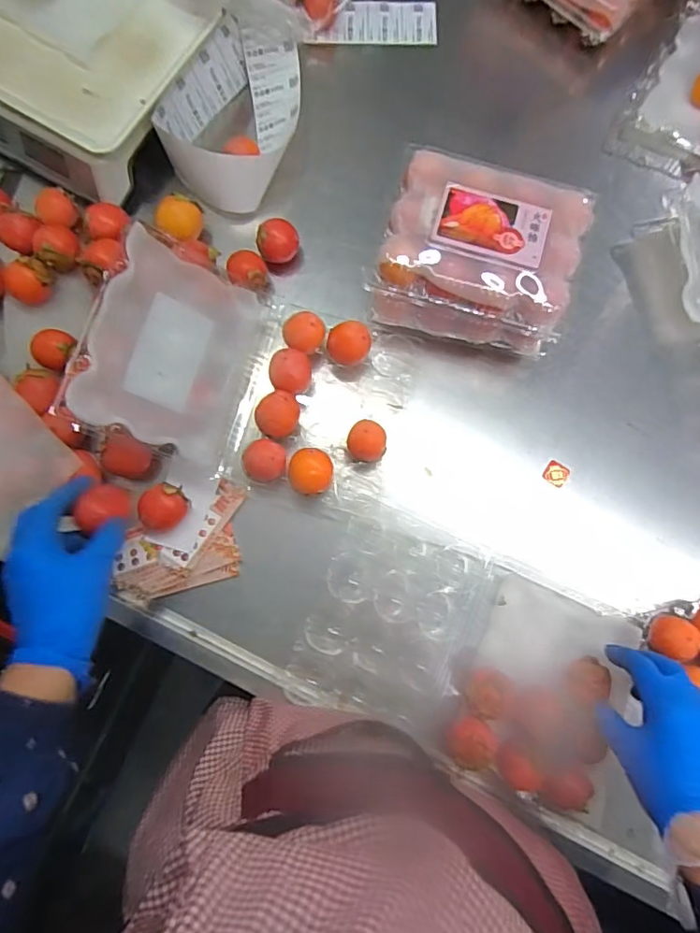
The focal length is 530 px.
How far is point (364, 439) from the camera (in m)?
0.513
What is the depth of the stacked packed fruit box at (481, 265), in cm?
53.9
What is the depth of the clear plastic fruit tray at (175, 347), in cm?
50.1
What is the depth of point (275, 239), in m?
0.570
